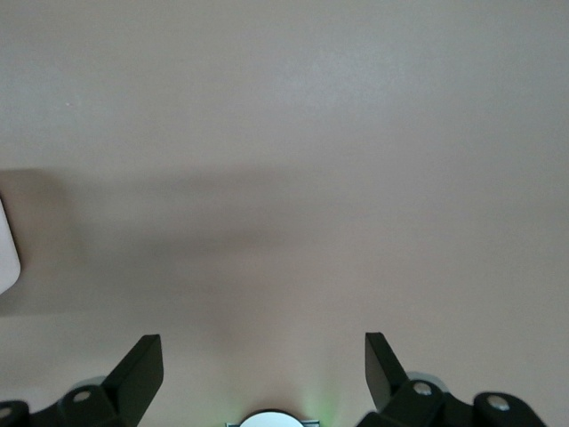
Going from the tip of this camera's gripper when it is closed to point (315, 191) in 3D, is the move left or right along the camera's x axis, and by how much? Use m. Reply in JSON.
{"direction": "right", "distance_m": 0.056}

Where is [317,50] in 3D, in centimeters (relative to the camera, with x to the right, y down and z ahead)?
(4.5, -23.9, 49.7)

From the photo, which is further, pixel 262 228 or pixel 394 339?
pixel 394 339

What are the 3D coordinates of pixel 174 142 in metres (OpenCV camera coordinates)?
(-0.174, -0.112, 0.534)

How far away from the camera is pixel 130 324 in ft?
2.032

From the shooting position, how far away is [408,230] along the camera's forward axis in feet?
1.864

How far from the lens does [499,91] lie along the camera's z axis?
50.9cm

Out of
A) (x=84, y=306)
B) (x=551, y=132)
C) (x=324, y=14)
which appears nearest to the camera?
(x=324, y=14)

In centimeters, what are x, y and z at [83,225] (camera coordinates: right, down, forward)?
(-34.0, 1.8, 57.1)

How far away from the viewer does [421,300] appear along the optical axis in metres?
0.601

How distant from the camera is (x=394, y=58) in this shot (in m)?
0.499

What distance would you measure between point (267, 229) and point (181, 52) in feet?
0.977

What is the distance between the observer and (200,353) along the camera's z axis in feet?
2.080

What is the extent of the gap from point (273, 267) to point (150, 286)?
0.218 meters

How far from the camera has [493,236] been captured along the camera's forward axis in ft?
1.865

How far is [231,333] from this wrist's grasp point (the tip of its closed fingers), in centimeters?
49.2

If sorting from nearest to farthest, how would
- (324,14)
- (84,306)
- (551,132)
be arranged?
(324,14) → (551,132) → (84,306)

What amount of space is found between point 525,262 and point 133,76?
701mm

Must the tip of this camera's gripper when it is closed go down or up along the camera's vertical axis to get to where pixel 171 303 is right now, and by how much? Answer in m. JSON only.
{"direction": "down", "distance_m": 0.098}

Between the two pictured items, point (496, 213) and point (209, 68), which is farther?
point (496, 213)

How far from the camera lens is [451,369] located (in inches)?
25.13

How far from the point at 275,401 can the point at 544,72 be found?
0.716 meters

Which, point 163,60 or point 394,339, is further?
point 394,339

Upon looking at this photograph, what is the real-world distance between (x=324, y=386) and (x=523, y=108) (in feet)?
1.907

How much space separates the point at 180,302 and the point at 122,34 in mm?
435

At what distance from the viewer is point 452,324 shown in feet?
2.010

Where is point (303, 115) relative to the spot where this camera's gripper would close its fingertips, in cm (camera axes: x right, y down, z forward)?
(3.6, -21.1, 35.8)
